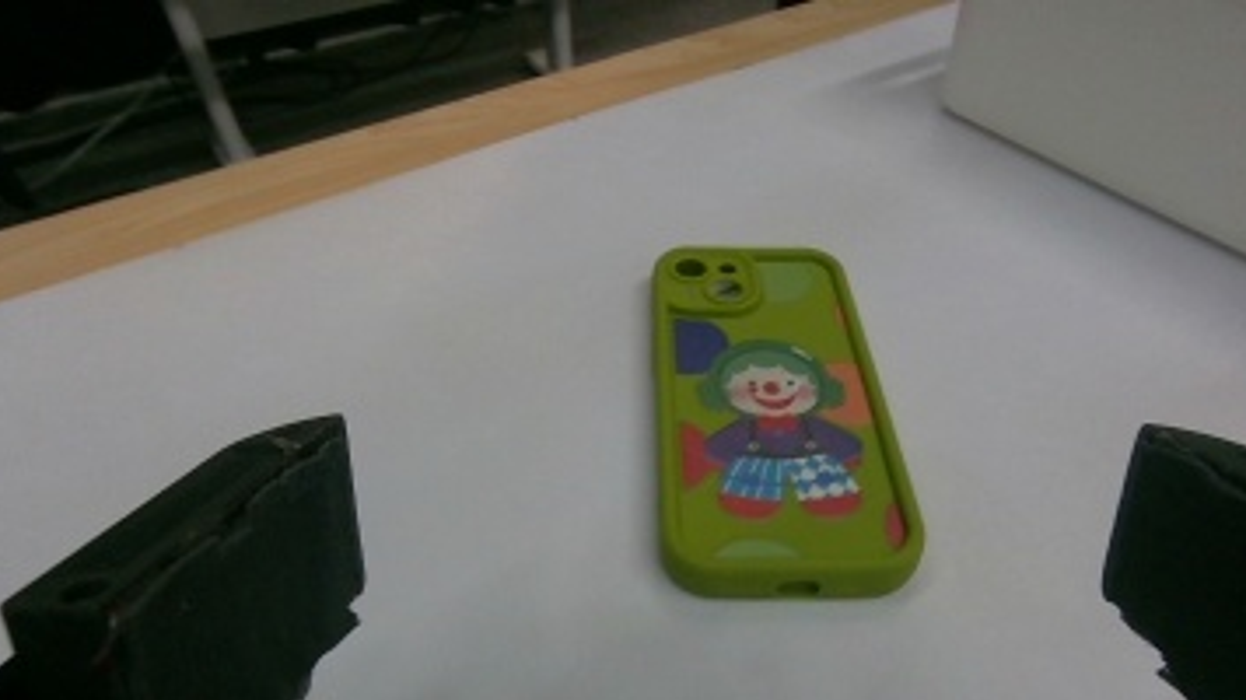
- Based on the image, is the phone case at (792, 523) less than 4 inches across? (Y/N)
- Y.
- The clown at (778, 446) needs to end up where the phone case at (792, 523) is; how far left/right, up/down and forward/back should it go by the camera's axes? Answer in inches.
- Right: 0.0 inches, down: 0.8 inches and back: 0.8 inches.
